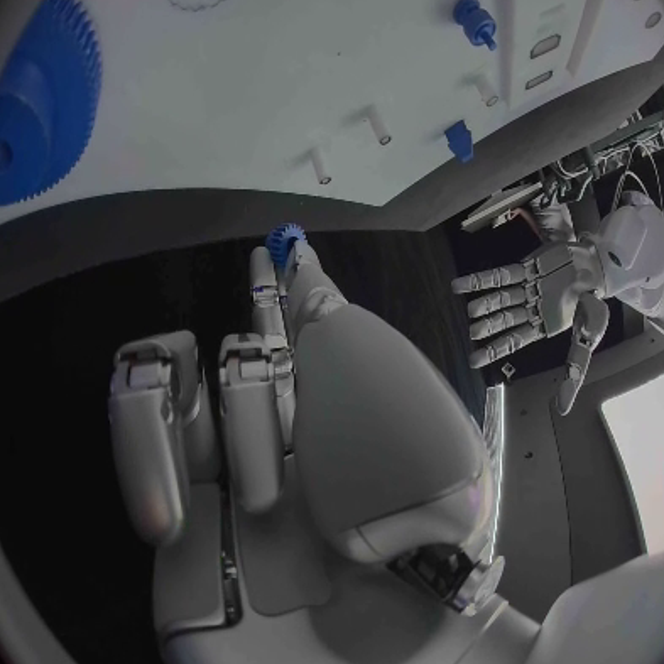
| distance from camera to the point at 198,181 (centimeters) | 10.1 |
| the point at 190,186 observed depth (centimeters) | 10.1 |
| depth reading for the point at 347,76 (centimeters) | 7.9 |
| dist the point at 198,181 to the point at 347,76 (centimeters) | 8.8 |
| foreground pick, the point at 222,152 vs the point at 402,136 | point at 222,152 |
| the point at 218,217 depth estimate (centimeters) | 14.2 |
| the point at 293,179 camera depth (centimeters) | 14.5 |
